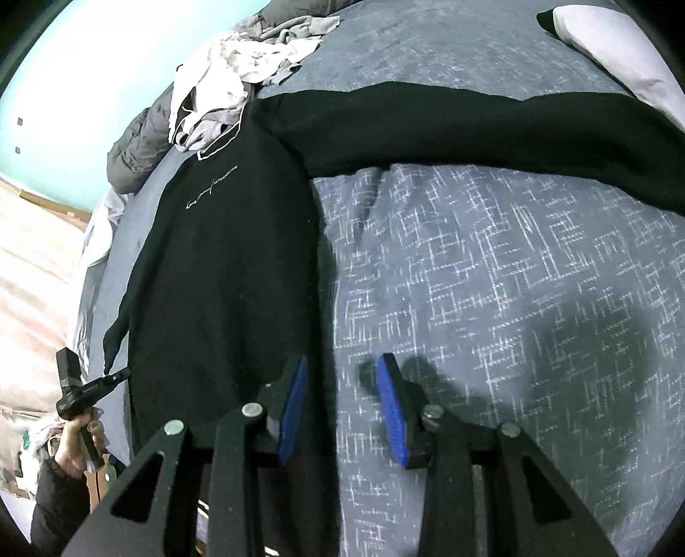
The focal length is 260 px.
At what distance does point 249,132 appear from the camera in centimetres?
31.4

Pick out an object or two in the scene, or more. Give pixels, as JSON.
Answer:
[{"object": "white pillow", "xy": [620, 46]}]

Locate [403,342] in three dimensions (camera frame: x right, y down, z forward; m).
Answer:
(0.035, 0.026, 0.146)

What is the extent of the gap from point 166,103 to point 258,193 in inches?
33.74

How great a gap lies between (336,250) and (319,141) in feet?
0.396

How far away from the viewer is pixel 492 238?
0.432ft

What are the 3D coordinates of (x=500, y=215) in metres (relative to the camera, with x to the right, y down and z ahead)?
(0.094, -0.048, 0.132)

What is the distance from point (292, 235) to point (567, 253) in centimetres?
20.2

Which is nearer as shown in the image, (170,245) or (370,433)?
(370,433)

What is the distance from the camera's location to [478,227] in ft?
0.456

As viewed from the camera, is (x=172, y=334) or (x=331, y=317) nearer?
(x=331, y=317)

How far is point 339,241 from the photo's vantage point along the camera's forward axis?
7.94 inches

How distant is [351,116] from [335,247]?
0.131 meters

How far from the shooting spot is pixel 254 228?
0.245 meters

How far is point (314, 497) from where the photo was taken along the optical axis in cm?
13.3

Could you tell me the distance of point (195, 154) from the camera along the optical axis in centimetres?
43.5

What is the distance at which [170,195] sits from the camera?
43.0 centimetres

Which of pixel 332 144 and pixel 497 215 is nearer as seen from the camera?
pixel 497 215
